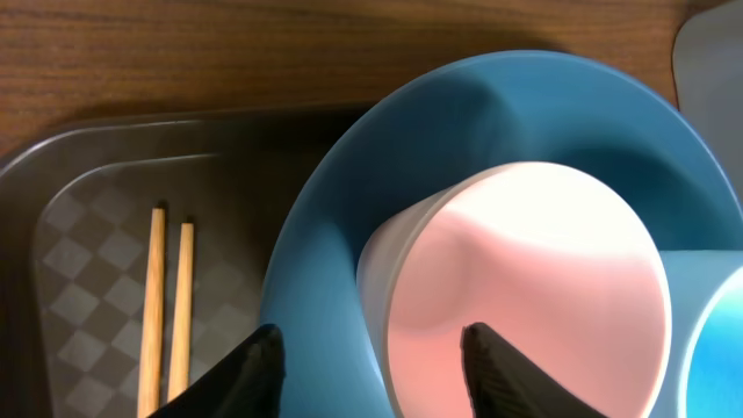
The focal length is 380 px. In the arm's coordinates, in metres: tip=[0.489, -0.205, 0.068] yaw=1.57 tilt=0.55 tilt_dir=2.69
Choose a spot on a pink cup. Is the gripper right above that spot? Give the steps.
Pink cup: at (442, 282)
Going straight down, the gripper lands at: (330, 294)
Error right in the image ~ 0.046 m
Error up in the image ~ 0.005 m
Image right, in the arm's axes = (cos(yaw), sin(yaw)) = (cos(1.57), sin(1.57)) = (0.001, 1.000)
Image up, in the arm's axes = (-sin(yaw), cos(yaw)) = (-1.000, 0.001)
Move = error right * image right + error up * image up = 0.046 * (0.001, 1.000) + 0.005 * (-1.000, 0.001) = (-0.005, 0.046) m
New position = tip + move = (0.489, -0.205) + (-0.005, 0.046) = (0.484, -0.159) m
Length of the move = sqrt((-0.005)**2 + 0.046**2) = 0.046 m
Lined up (within 0.02 m)? 0.046 >= 0.02, so no
